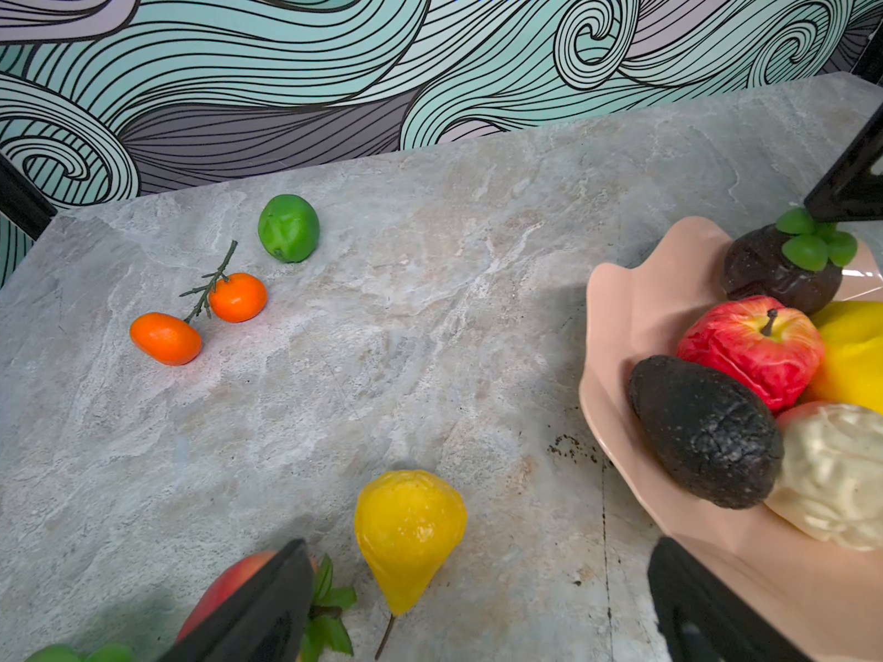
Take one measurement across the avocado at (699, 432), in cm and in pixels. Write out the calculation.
Real size ≈ 5.6 cm
Edge pixels: (674, 481), (729, 377)
Apparent size = √((729 - 674)² + (481 - 377)²) = 118 px
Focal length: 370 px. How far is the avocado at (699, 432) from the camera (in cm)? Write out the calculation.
Depth = focal length · real size / apparent size = 370 · 5.6 / 118 = 17.6 cm
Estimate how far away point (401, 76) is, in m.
0.46
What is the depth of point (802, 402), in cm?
21.7
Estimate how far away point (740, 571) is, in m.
0.16
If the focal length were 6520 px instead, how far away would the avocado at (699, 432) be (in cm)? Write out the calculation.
Depth = focal length · real size / apparent size = 6520 · 5.6 / 118 = 309.4 cm
